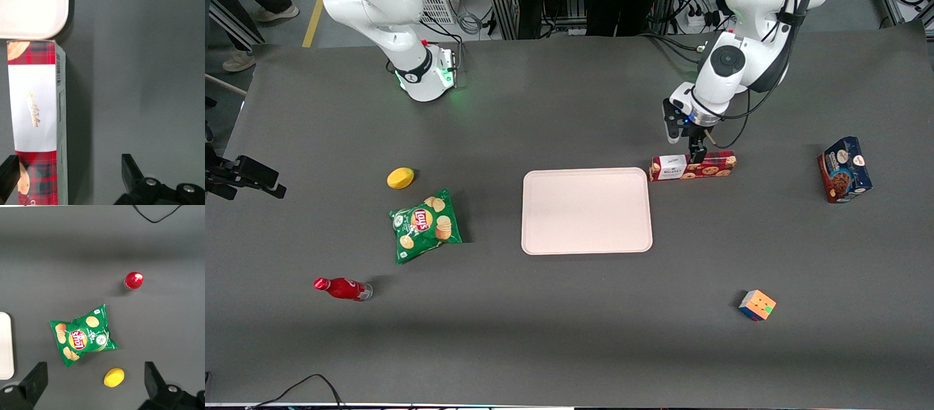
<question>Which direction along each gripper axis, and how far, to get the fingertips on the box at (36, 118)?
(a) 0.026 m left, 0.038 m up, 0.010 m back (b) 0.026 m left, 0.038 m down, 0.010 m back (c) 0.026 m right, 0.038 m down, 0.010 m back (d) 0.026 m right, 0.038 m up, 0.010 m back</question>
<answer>a</answer>
